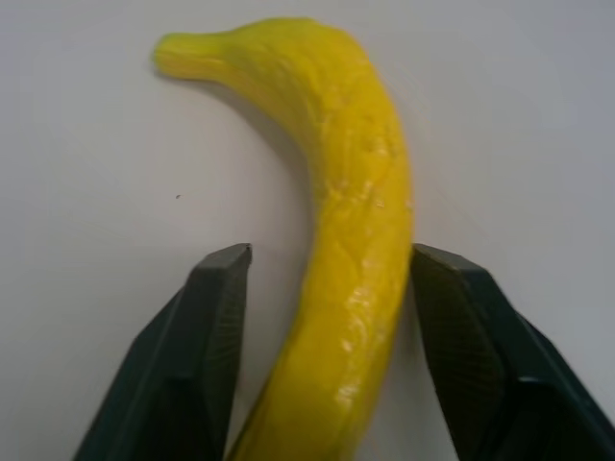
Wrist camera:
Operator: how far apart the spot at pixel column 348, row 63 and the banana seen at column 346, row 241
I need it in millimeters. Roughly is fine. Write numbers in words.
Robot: forty-three millimetres
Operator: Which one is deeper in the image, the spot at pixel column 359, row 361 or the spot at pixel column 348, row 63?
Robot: the spot at pixel column 348, row 63
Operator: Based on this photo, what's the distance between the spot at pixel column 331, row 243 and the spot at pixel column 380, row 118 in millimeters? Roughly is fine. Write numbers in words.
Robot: thirty millimetres
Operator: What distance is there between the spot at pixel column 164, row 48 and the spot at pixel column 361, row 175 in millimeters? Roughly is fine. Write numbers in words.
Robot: eighty-nine millimetres
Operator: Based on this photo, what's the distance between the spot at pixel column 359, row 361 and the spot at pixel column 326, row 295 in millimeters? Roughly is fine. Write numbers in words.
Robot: thirteen millimetres
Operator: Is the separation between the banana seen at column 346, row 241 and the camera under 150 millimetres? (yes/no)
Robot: yes
